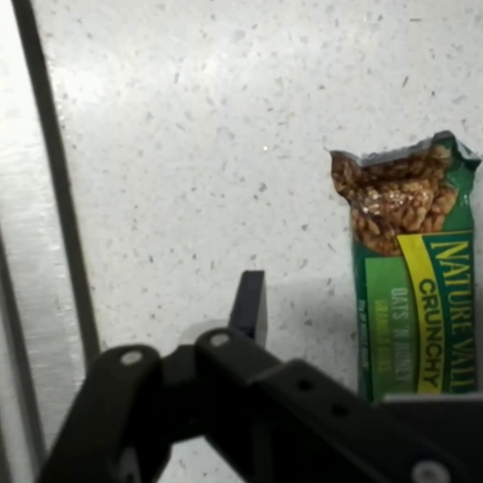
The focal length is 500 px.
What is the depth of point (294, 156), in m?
0.187
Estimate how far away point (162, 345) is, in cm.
19.8
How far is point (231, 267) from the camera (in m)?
0.193
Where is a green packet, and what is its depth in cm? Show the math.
Location: (403, 186)
Edge pixels: (353, 274), (473, 259)
Size in the image = sqrt((473 - 353)**2 + (274 - 259)**2) = 121 px
Actual size ~ 3.9 cm
Distance from the camera = focal length * actual size / size in the image = 500 * 3.9 / 121 = 16.1 cm
